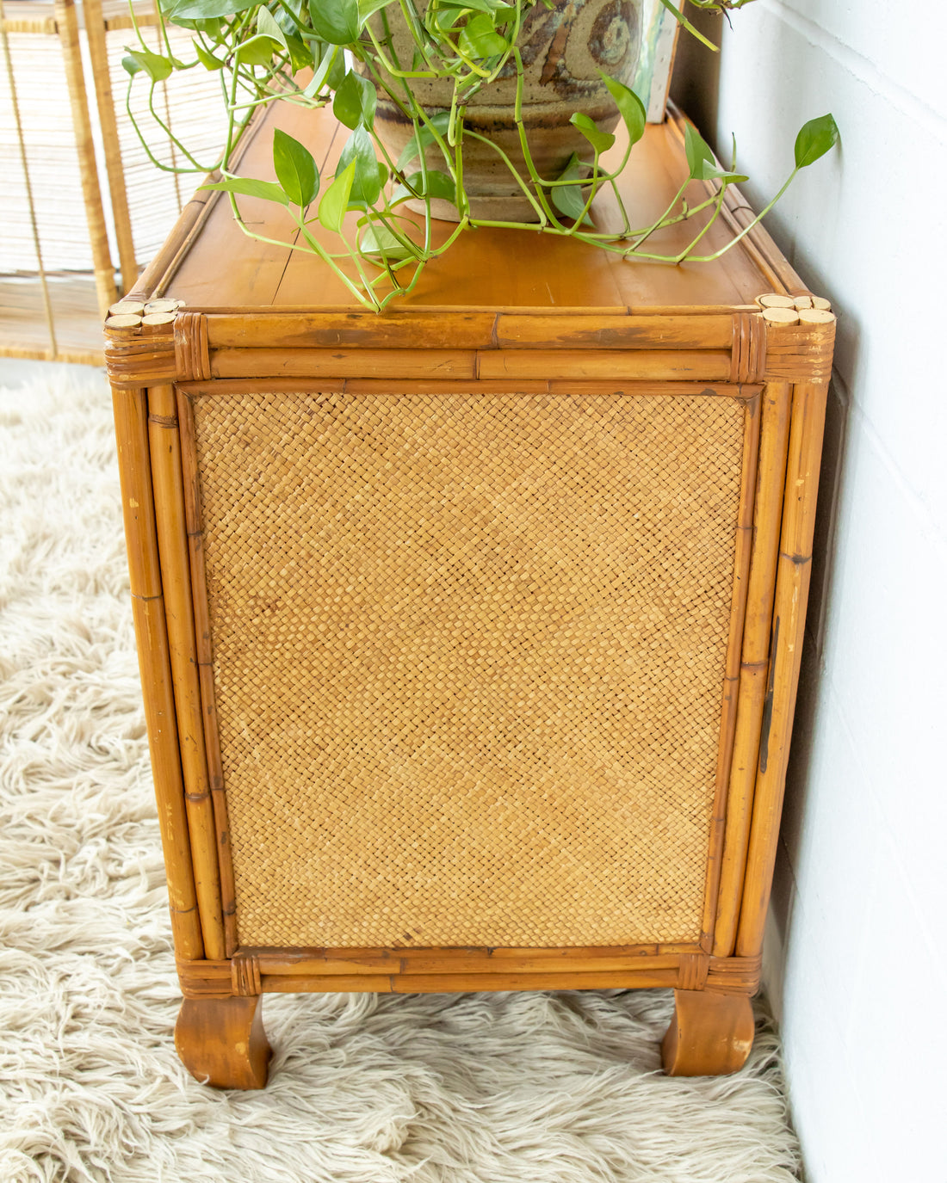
Operator: 0.2 ft: is the curved scroll foot @ (224, 1041) wider than that? (Y/N)
Robot: Y
Operator: Give me the range from the camera to the curved scroll foot @ (224, 1041). A rough figure will do. Use a full sentence.
Robot: The curved scroll foot @ (224, 1041) lies at roughly 5 ft from the camera.
